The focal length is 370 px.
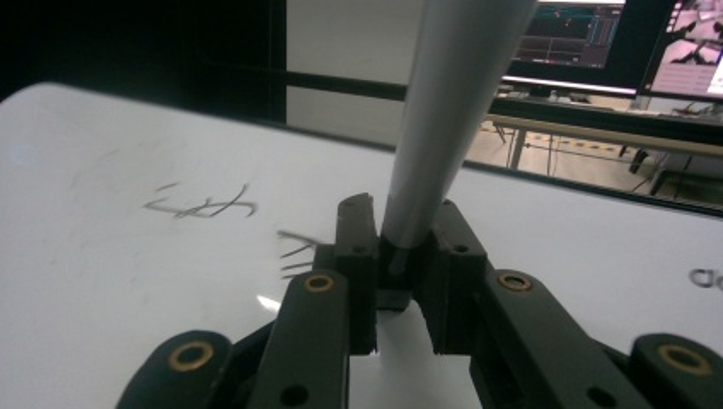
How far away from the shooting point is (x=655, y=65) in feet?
3.746

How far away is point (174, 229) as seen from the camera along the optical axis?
150 millimetres

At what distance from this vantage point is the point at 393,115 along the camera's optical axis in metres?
1.474

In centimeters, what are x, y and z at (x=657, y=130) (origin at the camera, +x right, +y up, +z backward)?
(60.2, 15.0, -74.6)

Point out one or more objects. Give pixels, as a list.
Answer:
- pen [452,109]

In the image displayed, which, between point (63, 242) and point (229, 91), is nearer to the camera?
point (63, 242)

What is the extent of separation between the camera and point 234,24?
1.214m

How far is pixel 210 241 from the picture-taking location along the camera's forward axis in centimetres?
14.4

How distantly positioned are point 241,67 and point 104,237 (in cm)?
108.8

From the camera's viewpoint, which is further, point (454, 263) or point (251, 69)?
point (251, 69)

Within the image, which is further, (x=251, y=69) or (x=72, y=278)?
(x=251, y=69)

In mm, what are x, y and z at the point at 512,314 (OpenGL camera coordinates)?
(25, -19, -62)

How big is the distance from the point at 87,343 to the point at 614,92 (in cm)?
150.4

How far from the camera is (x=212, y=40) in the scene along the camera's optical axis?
1.149 m

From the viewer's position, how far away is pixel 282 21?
140.0cm

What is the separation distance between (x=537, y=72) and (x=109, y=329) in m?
1.440

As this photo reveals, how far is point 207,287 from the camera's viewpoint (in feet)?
0.436

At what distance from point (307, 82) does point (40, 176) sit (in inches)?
36.13
